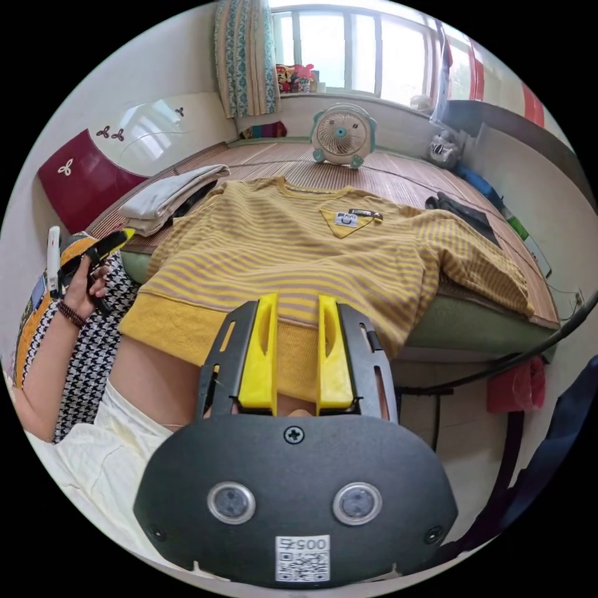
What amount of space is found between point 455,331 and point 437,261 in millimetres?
162

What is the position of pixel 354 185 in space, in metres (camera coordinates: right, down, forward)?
(0.193, -0.420, 0.531)

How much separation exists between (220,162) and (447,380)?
1795 mm

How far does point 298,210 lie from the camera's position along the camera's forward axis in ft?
1.415

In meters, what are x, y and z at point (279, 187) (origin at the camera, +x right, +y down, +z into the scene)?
(-0.070, -0.372, 0.493)

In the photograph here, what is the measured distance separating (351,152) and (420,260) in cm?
66.6

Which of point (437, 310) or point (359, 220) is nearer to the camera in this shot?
point (437, 310)

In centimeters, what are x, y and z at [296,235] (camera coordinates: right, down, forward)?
(-0.9, -14.0, 34.9)

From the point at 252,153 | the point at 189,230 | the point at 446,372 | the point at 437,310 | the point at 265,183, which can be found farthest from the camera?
the point at 252,153

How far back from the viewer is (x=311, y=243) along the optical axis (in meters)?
0.333

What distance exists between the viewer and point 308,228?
36.1cm

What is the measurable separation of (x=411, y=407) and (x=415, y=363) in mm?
205

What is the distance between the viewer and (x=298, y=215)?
0.412m

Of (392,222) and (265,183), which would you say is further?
(265,183)

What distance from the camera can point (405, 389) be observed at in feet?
2.062

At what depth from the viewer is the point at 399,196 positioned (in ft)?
1.626

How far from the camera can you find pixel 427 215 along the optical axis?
355mm

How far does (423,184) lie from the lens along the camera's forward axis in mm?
603

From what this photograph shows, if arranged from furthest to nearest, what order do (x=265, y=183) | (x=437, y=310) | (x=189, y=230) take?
1. (x=265, y=183)
2. (x=189, y=230)
3. (x=437, y=310)

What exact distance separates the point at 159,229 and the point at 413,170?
4.384ft

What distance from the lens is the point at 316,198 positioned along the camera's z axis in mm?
458

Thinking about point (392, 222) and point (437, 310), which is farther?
point (392, 222)

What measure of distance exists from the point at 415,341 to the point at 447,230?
0.277 meters
